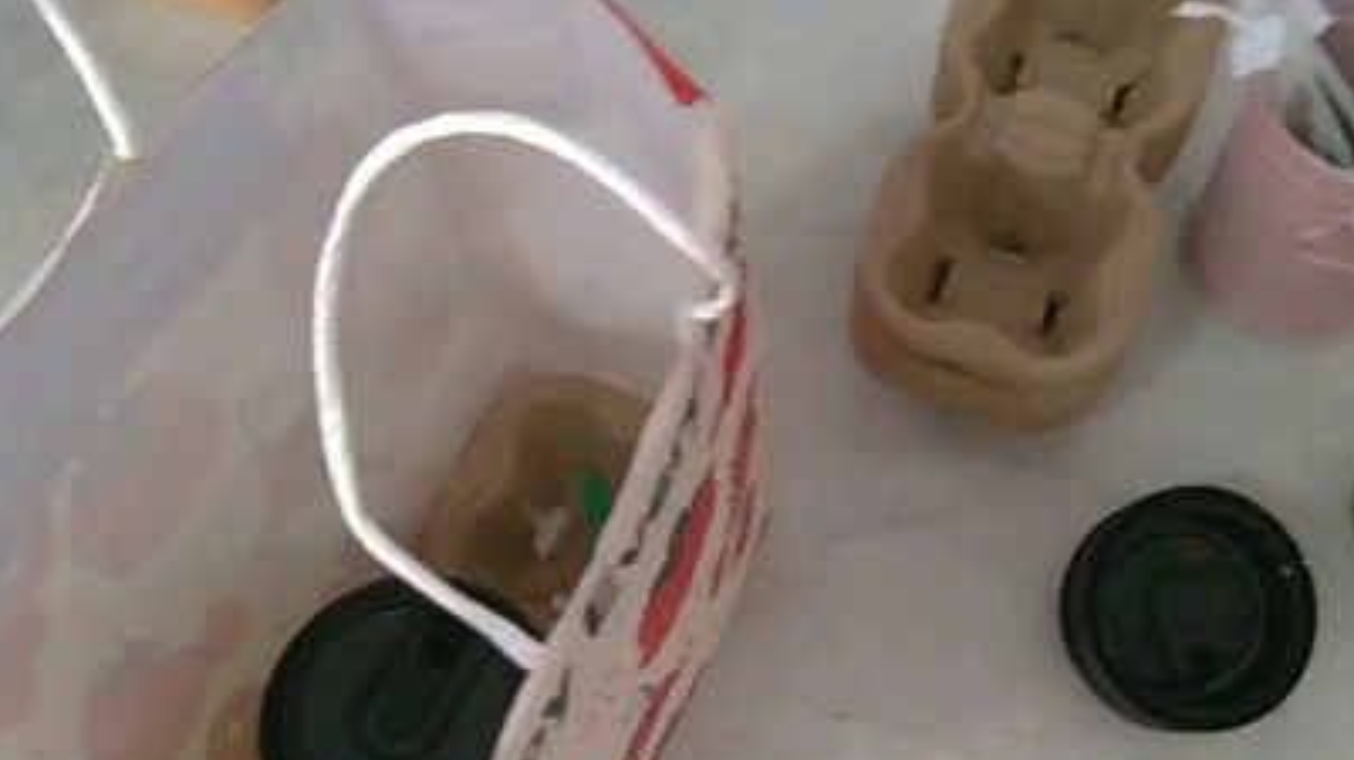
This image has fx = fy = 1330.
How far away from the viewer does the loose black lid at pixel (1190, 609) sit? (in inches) 19.7in
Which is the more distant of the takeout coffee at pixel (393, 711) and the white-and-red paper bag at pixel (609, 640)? the takeout coffee
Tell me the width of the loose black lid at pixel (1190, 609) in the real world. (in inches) 3.7in
